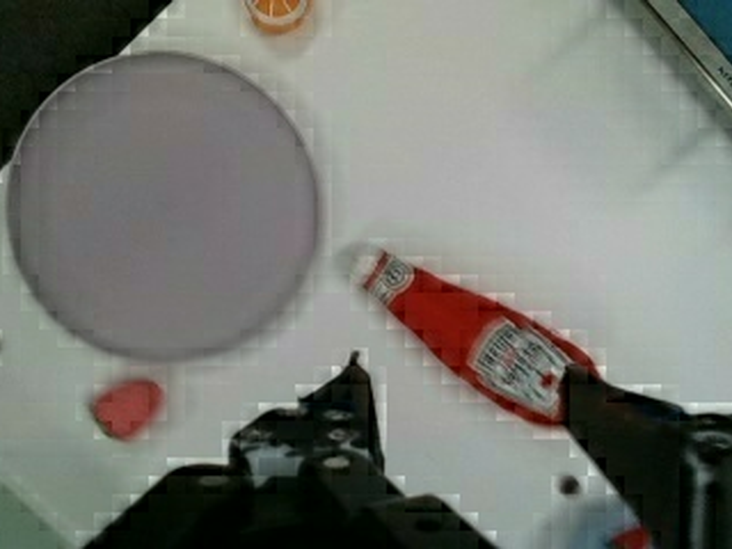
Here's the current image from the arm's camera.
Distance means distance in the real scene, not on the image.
Going straight from point column 51, row 458 to point column 337, row 97 covers 0.357 metres.
Going straight from point column 563, row 287 to point column 44, row 454 covers 0.425 metres.
Going straight from point column 401, row 40 to point column 346, row 133 covers 0.084 metres.
